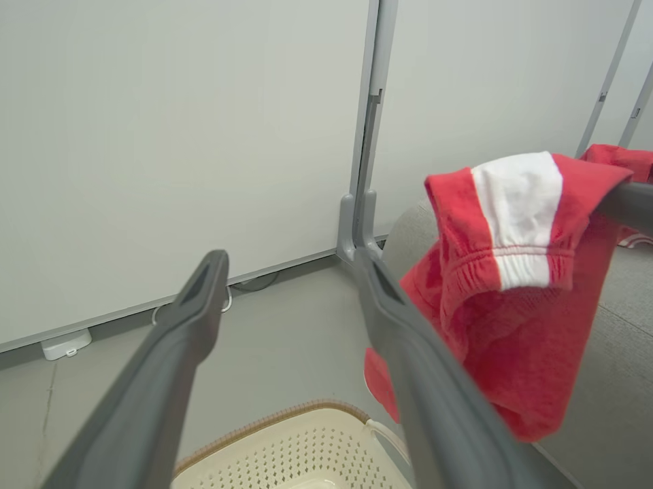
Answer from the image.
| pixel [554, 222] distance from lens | 14 cm |
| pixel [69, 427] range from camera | 55 cm |
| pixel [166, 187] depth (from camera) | 63 cm |
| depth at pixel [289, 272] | 99 cm |
